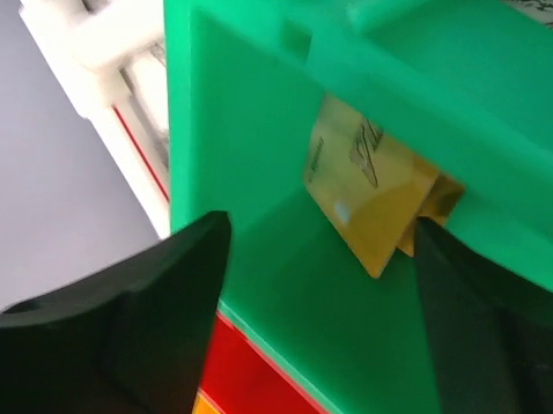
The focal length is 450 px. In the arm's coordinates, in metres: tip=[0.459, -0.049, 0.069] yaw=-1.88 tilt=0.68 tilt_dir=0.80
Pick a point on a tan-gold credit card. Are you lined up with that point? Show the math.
Tan-gold credit card: at (370, 185)
Where the gripper would land, going straight down: (363, 187)
Offset right in the image ≈ 0.002 m
Offset up in the image ≈ 0.003 m
Image right, in the arm's axes = (cos(yaw), sin(yaw)) = (cos(-1.88), sin(-1.88)) = (-0.304, -0.953)
Image up, in the arm's axes = (-sin(yaw), cos(yaw)) = (0.953, -0.304)
Move = offset right · image right + offset up · image up = 0.002 · (-0.304, -0.953) + 0.003 · (0.953, -0.304) = (0.002, -0.003) m
New position = tip + move = (0.459, -0.049) + (0.002, -0.003) = (0.461, -0.052) m
Distance to move = √(0.002² + (-0.003)²) = 0.004 m
Lined up (within 0.02 m)? 0.004 < 0.02, so yes
